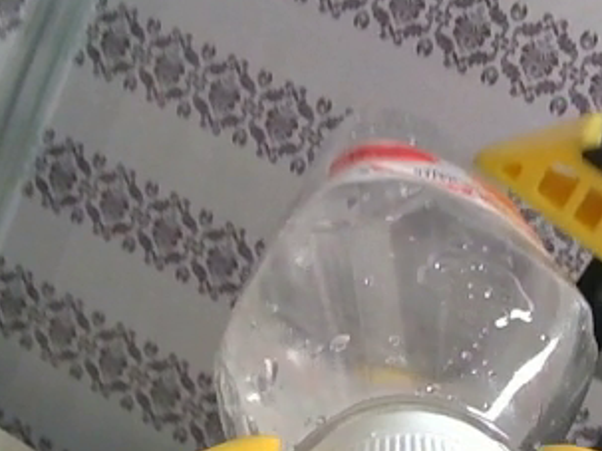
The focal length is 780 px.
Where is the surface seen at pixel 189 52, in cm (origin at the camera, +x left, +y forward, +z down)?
(9.7, 70.7, -15.4)

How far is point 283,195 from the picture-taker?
0.681 m

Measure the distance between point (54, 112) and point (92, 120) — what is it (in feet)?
0.135

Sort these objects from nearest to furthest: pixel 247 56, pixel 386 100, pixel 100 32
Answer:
pixel 386 100
pixel 247 56
pixel 100 32

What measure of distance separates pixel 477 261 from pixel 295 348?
3.2 centimetres

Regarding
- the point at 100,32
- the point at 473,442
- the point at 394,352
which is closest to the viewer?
the point at 473,442

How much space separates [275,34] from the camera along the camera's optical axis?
67.6 centimetres

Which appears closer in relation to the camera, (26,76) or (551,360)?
(551,360)

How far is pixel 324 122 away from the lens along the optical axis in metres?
0.664

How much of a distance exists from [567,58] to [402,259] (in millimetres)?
526

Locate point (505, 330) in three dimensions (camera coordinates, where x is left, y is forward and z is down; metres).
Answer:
(-0.030, 0.111, 0.015)

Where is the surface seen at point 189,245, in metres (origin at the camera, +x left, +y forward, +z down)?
(0.097, 0.716, 0.017)

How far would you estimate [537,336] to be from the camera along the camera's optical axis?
11.2cm

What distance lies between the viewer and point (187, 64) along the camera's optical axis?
70.8cm

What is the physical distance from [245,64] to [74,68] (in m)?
0.172

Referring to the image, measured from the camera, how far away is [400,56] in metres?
0.637

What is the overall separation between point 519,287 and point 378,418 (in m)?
0.040

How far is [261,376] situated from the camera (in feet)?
0.352

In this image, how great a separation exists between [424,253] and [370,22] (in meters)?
0.556

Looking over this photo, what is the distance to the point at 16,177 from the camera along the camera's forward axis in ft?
2.531

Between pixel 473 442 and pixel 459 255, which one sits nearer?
pixel 473 442

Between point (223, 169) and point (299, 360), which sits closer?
point (299, 360)

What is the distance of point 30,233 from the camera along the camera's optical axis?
77.7 cm
